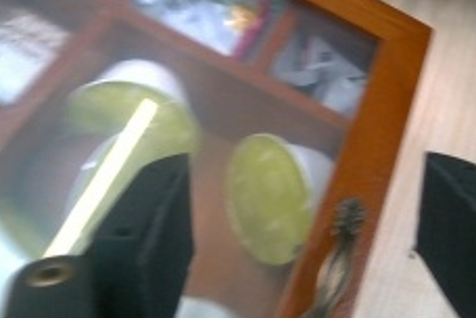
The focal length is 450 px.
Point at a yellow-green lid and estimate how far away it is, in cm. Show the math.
Location: (270, 197)
Edges: (263, 134), (274, 265)
Size in the image = √((274 − 263)² + (265 − 134)²) = 131 px
True size ≈ 5.2 cm
Distance = focal length × true size / size in the image = 450 × 5.2 / 131 = 17.9 cm
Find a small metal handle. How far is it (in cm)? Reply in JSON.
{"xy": [324, 289], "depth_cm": 14.5}
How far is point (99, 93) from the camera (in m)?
0.173
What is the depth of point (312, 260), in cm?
14.9
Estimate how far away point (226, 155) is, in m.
0.178
